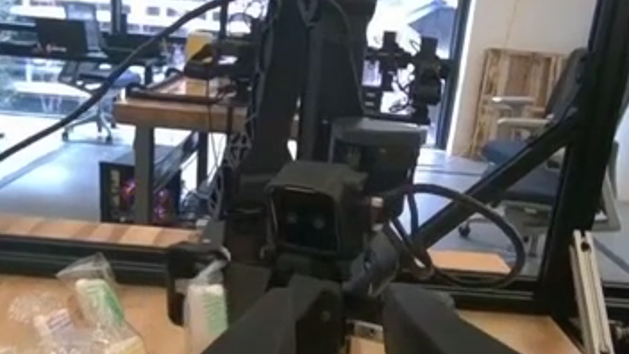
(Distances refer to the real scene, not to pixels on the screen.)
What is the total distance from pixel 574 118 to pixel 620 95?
50 millimetres

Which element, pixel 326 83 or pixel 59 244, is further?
pixel 59 244

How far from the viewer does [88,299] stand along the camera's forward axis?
27.2cm

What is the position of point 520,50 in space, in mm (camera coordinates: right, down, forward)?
(1424, -867, 4103)

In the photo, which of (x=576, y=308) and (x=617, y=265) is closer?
(x=576, y=308)

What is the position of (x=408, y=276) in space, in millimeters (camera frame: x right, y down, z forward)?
(112, 120, 697)

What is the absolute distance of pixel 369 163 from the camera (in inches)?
15.29

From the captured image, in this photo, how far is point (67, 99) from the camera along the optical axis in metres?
4.284

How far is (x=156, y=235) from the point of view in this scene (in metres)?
0.781

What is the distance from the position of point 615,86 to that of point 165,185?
6.752 ft

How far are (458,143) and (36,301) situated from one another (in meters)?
3.921

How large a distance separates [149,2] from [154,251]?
157.21 inches

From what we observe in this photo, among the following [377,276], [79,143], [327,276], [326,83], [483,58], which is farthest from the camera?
[79,143]

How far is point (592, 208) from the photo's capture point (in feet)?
2.131

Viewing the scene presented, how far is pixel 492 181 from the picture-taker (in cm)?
64.9

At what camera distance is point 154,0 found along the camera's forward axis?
430.9 cm

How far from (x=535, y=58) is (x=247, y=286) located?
4164mm

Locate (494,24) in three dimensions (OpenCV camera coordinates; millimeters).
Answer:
(1232, -1047, 4086)

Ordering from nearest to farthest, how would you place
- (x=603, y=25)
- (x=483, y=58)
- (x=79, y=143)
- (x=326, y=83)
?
(x=326, y=83) < (x=603, y=25) < (x=483, y=58) < (x=79, y=143)

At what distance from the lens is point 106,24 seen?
4337 mm

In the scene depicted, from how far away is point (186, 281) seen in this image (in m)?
0.364

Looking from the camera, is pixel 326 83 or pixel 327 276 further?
pixel 326 83

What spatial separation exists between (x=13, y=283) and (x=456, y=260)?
55.6cm
